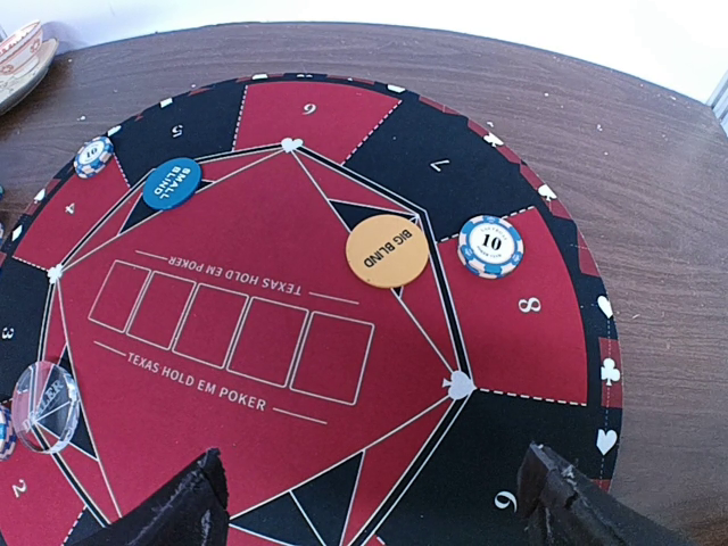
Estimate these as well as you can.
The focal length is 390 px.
Depth aside, aligning with the smooth blue button needs a move of 14.7cm to the left and 4.4cm up.
Along the gripper's pointing direction, the smooth blue button lies ahead of the fingertips by 19.7cm.
